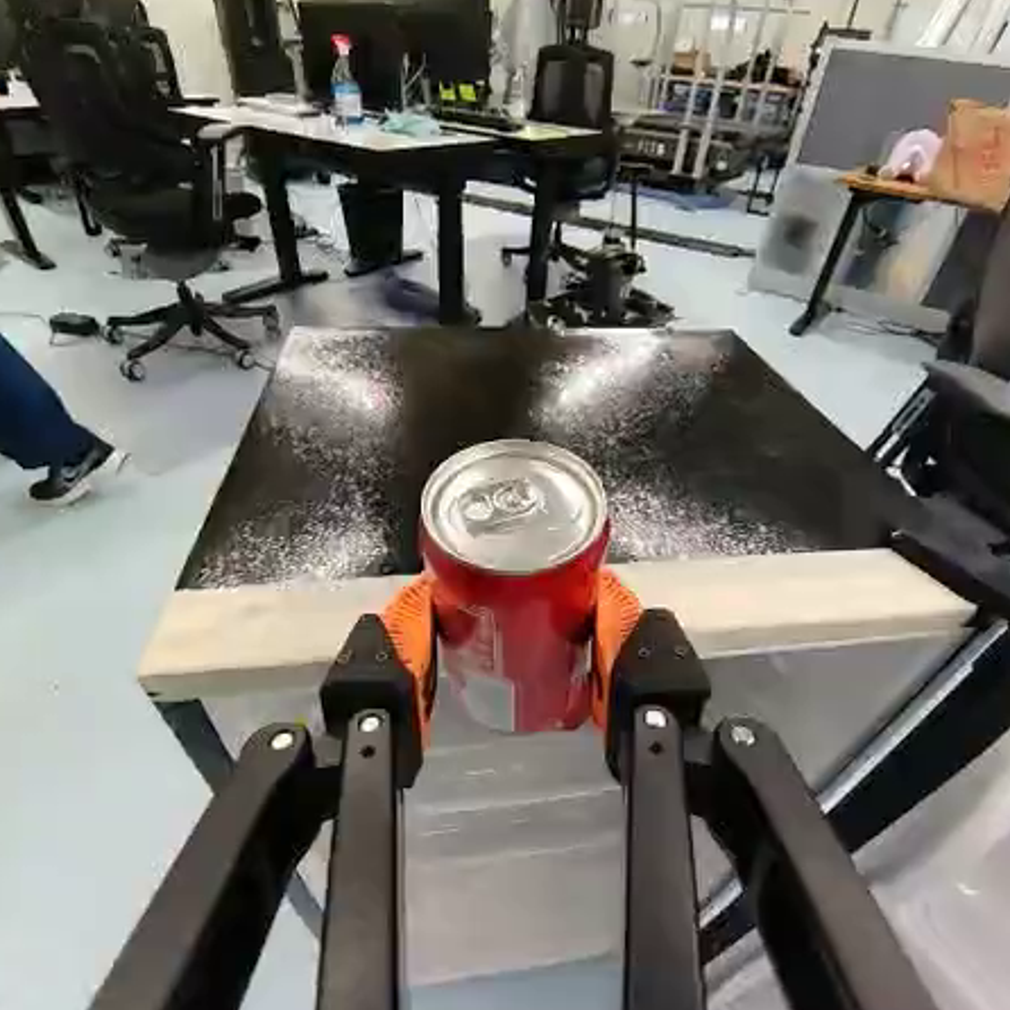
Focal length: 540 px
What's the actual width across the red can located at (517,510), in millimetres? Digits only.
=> 47
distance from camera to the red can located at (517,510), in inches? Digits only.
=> 6.2
